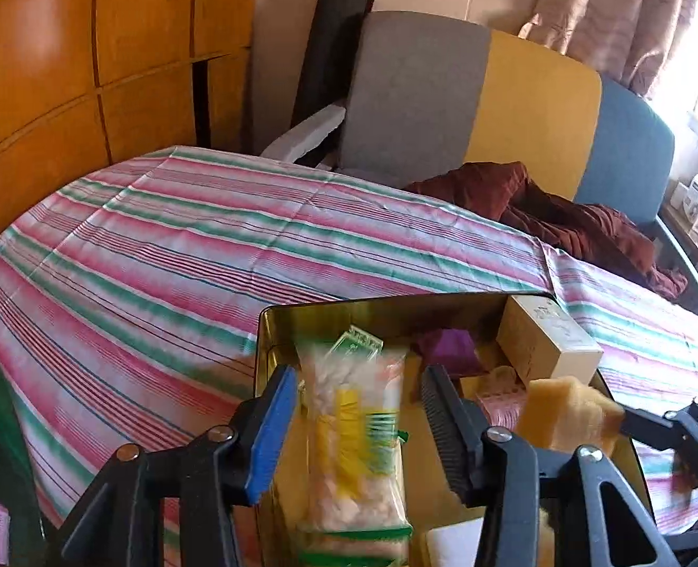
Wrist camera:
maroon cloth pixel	x=551, y=218
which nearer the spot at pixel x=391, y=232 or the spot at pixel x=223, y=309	The spot at pixel x=223, y=309.
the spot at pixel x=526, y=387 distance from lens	22.3 cm.
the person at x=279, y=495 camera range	Not found.
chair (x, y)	x=472, y=97
